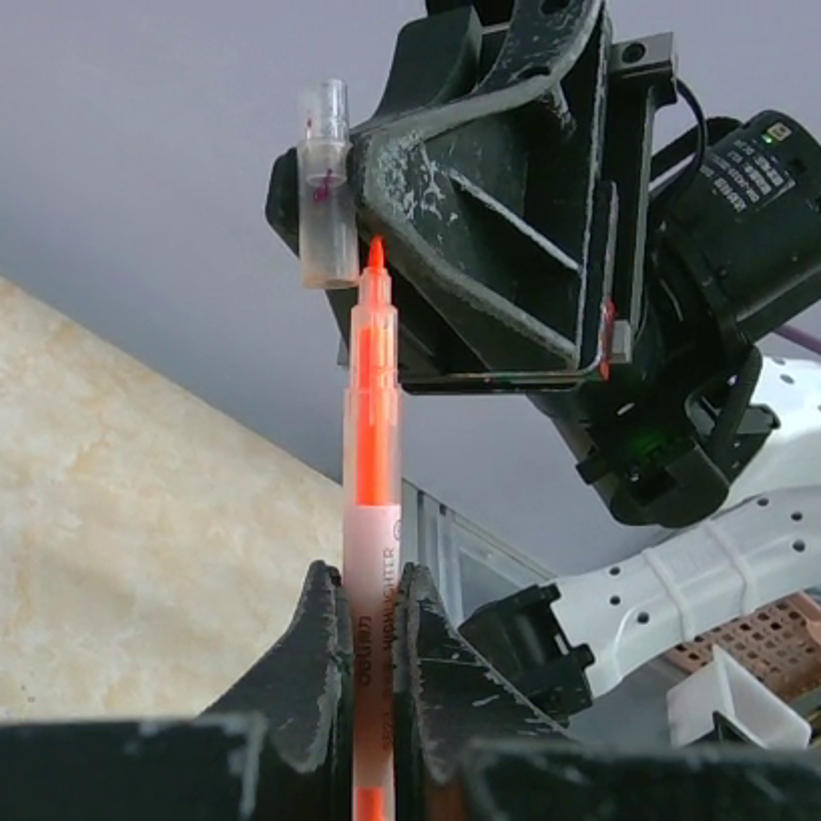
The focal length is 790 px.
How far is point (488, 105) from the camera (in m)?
0.157
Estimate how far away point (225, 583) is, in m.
0.557
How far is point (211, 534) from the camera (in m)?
0.582
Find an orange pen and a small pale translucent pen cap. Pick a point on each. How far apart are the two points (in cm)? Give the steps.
Orange pen: pixel (372, 446), depth ≈ 12.8 cm
Small pale translucent pen cap: pixel (328, 211), depth ≈ 12.5 cm
Offset in the image plane ≈ 3.8 cm
Depth offset = 12.8 - 12.5 = 0.3 cm
Straight-line distance = √(offset in the image plane² + depth offset²) = √(3.8² + 0.3²) = 3.8 cm
